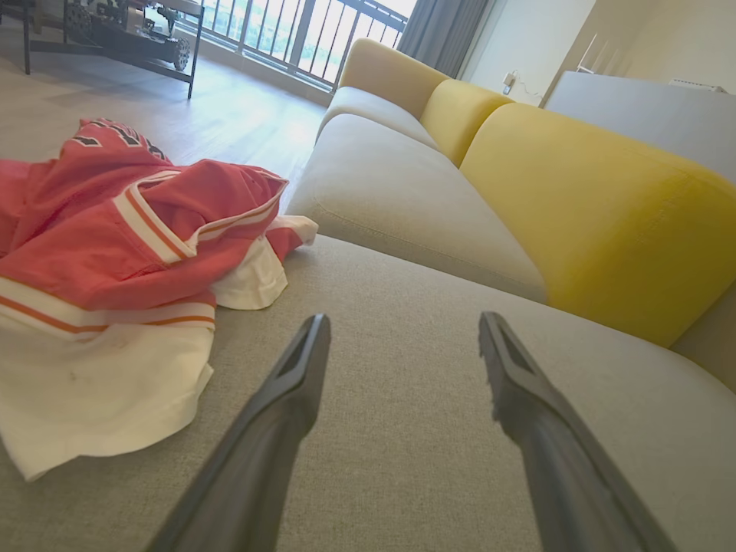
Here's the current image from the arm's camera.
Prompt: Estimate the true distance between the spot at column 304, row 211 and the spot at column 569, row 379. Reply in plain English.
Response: 20.0 inches

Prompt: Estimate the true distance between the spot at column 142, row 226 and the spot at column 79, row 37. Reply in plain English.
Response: 98.3 inches

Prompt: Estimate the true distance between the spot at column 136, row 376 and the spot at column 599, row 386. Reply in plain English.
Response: 17.4 inches

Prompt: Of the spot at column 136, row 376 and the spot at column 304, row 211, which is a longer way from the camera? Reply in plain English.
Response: I'd go with the spot at column 304, row 211.

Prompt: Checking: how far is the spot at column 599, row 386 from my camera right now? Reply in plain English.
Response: It's 16.1 inches away.

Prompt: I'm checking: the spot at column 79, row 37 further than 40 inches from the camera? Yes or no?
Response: yes

